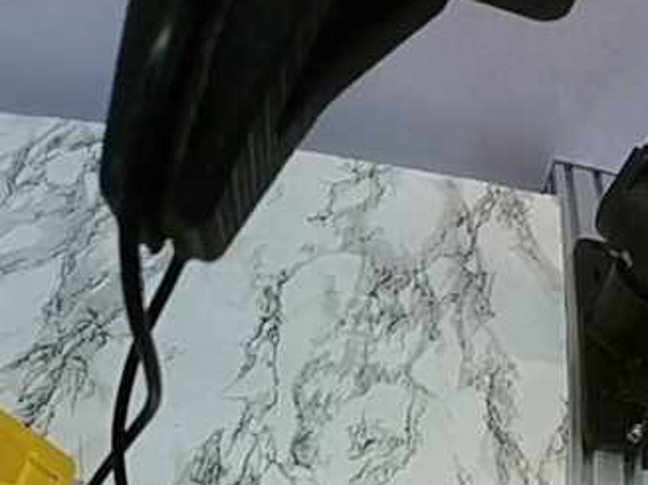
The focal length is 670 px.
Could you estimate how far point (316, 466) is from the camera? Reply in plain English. From the lens, point (316, 466) is about 37.2 centimeters away.
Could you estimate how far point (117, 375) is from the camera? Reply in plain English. From the lens, point (117, 375) is about 41.2 centimeters away.
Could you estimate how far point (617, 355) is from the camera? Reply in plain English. From the lens, point (617, 355) is about 42.9 centimeters away.
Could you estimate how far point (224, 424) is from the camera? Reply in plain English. From the lens, point (224, 424) is about 38.9 centimeters away.
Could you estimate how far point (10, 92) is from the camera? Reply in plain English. From the lens, point (10, 92) is about 70.0 centimeters away.
